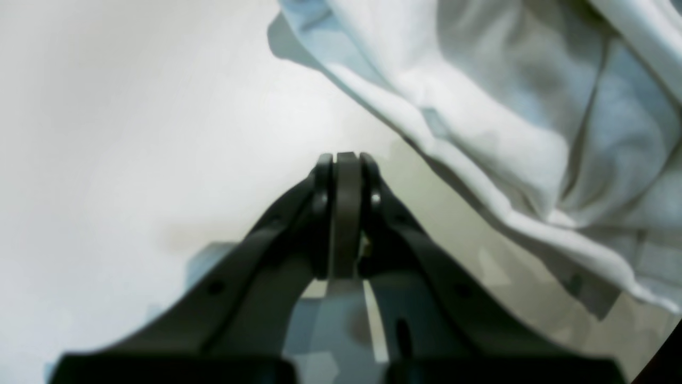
The distance from the camera to the rumpled t-shirt at column 506, row 106 is 124 millimeters.
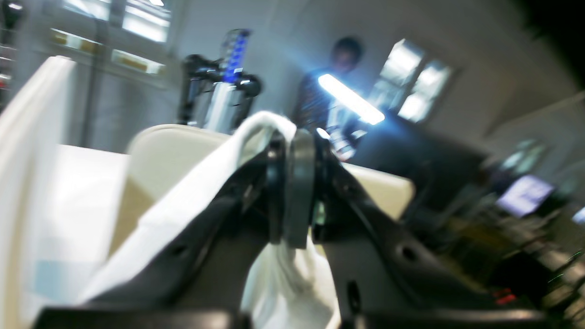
The distance from the camera to the surface at column 379, row 302 is 60 millimeters.
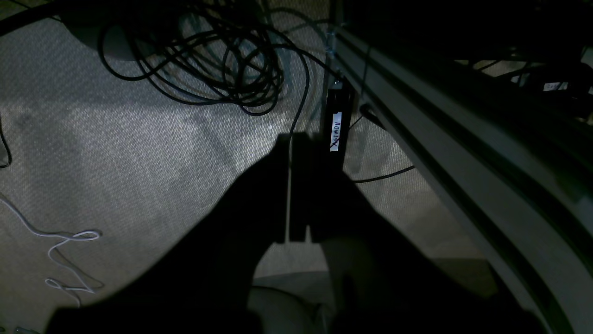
The distance from the camera to the white handwritten label at column 335, row 130 is 604 millimeters.
